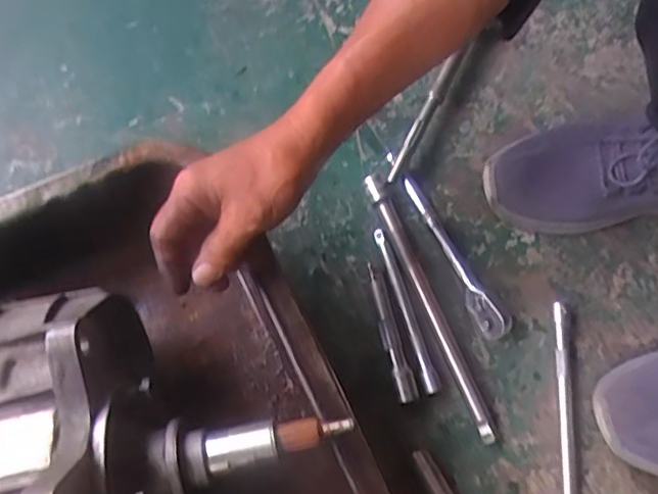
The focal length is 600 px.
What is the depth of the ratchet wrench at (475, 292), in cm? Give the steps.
Opposite edges: (406, 174), (504, 336)
True size across the view: about 17.4 cm
Size in pixels = sqrt((504 - 406)^2 + (336 - 174)^2) = 189 px
Depth = focal length * true size / size in pixels = 600 * 17.4 / 189 = 55.2 cm
